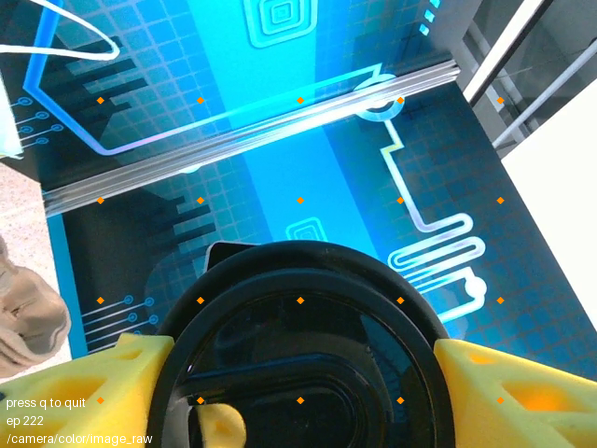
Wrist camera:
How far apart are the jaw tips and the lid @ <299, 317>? 1.1 centimeters
